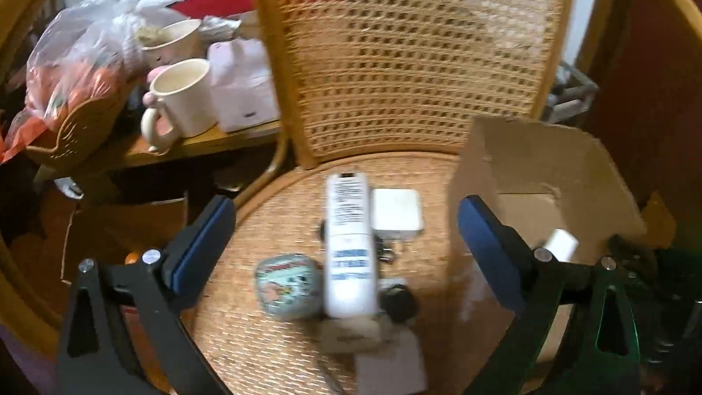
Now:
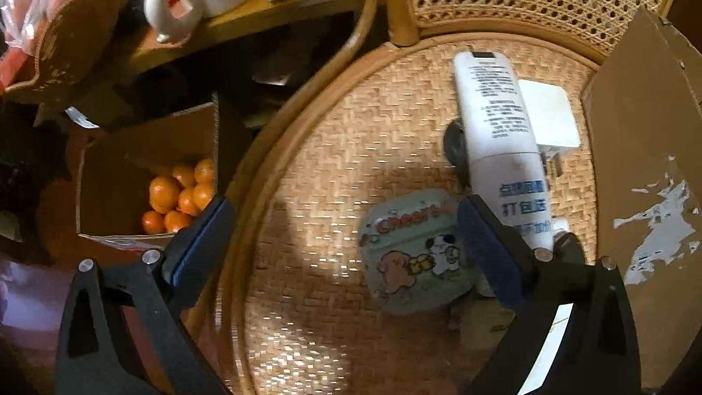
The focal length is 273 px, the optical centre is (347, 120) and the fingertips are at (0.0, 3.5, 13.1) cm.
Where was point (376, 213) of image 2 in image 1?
[264, 262]
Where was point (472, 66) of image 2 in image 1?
[336, 184]
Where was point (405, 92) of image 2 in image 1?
[302, 200]
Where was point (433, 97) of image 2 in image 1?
[319, 203]
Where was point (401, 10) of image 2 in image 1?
[302, 146]
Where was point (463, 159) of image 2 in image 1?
[325, 239]
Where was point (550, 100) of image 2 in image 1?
[401, 199]
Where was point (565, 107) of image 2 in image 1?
[413, 203]
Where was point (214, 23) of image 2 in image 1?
[187, 142]
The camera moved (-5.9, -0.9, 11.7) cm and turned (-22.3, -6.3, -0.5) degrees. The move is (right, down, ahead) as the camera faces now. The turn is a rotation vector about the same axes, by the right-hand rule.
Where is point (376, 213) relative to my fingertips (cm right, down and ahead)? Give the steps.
Match in image 1: (264, 262)
Lens distortion: too large to triangulate
Depth: about 12.0 cm
Right of the camera: about 1.4 cm
Down from the camera: about 4.3 cm
From the fingertips = (right, down, depth) - fingertips = (1.4, 4.3, 12.0) - (0.0, 3.5, 13.1) = (1.4, 0.8, -1.1) cm
Would the fingertips close on that exact spot? yes
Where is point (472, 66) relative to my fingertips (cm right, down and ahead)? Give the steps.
Match in image 1: (336, 184)
Lens distortion: too large to triangulate
Depth: about 15.6 cm
Right of the camera: about 7.9 cm
Down from the camera: about -3.4 cm
From the fingertips = (right, down, depth) - fingertips = (7.9, -3.4, 15.6) - (0.0, 3.5, 13.1) = (7.9, -6.9, 2.5) cm
Would the fingertips close on that exact spot? no
